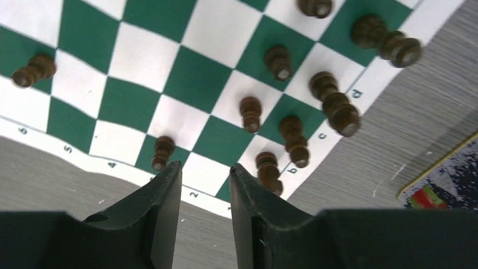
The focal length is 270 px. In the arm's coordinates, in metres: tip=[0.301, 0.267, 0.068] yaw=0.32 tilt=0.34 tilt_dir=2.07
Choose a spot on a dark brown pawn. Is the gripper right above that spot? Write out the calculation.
Dark brown pawn: pixel (39, 69)
Going straight down, the gripper lands at: (209, 119)
Gap right in the picture: about -0.107 m
Gap up in the picture: about 0.039 m
Picture right, in the arm's axes = (cos(yaw), sin(yaw)) = (cos(0.32), sin(0.32)) = (0.949, 0.315)
Picture up, in the arm's axes = (-sin(yaw), cos(yaw)) = (-0.315, 0.949)
Move = gap right * picture right + gap up * picture up = -0.107 * (0.949, 0.315) + 0.039 * (-0.315, 0.949) = (-0.114, 0.003) m
Goal = tip + move = (0.301, 0.267) + (-0.114, 0.003) = (0.187, 0.270) m
Distance to move = sqrt((-0.114)^2 + 0.003^2) = 0.114 m
Lined up (within 0.02 m)? 0.114 >= 0.02, so no
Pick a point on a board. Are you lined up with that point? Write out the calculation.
Board: pixel (158, 43)
Going straight down, the gripper lands at: (209, 119)
Gap right in the picture: about -0.032 m
Gap up in the picture: about 0.054 m
Picture right, in the arm's axes = (cos(yaw), sin(yaw)) = (cos(0.32), sin(0.32)) = (0.949, 0.315)
Picture up, in the arm's axes = (-sin(yaw), cos(yaw)) = (-0.315, 0.949)
Move = gap right * picture right + gap up * picture up = -0.032 * (0.949, 0.315) + 0.054 * (-0.315, 0.949) = (-0.047, 0.041) m
Goal = tip + move = (0.301, 0.267) + (-0.047, 0.041) = (0.254, 0.308) m
Distance to move = sqrt((-0.047)^2 + 0.041^2) = 0.062 m
Lined up (within 0.02 m)? 0.062 >= 0.02, so no
